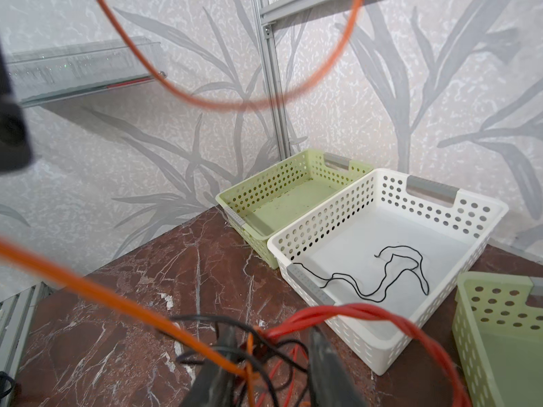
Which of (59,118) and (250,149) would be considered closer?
(59,118)

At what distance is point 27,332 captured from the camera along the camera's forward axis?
0.426 metres

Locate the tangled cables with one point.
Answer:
[340, 312]

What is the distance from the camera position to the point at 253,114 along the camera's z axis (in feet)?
2.313

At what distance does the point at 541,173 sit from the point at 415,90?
0.213 meters

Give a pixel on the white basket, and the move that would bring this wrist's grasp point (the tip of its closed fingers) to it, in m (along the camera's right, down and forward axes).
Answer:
[333,211], offset (0.119, -0.037, 0.342)

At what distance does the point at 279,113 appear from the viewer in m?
0.726

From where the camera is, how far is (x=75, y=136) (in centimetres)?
49.0

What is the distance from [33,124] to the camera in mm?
450

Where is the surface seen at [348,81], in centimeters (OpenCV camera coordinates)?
(17.1, -25.5, 51.3)

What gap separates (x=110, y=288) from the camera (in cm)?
47.7

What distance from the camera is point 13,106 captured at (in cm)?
6.9

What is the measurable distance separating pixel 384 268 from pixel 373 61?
14.50 inches

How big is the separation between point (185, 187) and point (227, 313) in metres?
0.396

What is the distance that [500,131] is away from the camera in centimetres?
34.7

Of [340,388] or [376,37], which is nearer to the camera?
[340,388]

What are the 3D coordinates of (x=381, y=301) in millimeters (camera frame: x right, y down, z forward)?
(161, 134, 334)

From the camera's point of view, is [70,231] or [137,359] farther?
[70,231]

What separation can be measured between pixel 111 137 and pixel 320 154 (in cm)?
50.3
